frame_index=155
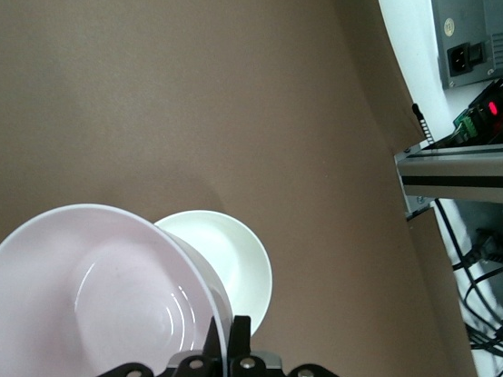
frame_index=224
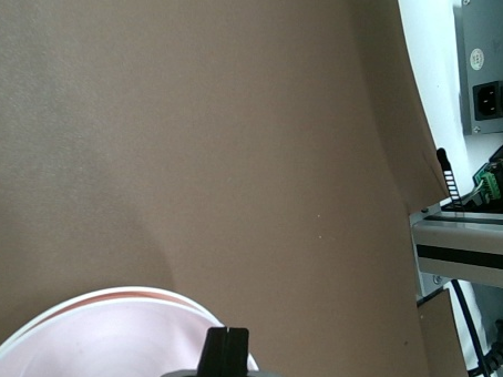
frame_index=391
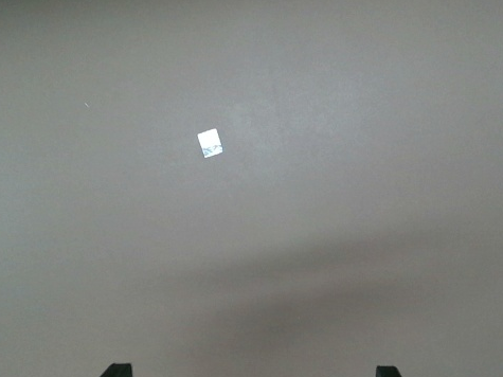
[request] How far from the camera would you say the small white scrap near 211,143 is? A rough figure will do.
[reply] 20in.
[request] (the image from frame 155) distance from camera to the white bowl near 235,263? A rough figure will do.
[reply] 12in.
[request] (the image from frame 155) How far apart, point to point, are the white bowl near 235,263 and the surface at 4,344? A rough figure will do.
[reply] 7in.
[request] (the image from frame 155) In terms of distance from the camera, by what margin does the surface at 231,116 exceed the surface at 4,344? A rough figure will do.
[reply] 6in.
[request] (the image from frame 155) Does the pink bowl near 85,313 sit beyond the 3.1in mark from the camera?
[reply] Yes.
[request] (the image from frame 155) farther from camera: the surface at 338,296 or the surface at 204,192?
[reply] The surface at 338,296.
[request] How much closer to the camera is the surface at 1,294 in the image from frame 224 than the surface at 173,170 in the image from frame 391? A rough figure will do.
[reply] 13in.
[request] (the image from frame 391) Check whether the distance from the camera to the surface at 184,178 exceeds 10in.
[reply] Yes.
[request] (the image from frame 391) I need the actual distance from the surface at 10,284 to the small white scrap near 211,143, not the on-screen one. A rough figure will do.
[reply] 13in.
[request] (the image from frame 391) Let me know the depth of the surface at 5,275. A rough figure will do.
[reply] 21in.
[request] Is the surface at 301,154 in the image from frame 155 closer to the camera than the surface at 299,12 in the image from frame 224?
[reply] No.
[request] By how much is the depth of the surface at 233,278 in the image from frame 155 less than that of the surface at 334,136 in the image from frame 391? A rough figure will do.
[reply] 8in.
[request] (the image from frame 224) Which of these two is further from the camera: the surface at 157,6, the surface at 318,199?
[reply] The surface at 318,199.
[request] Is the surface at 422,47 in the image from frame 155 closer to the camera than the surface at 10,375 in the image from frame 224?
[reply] No.
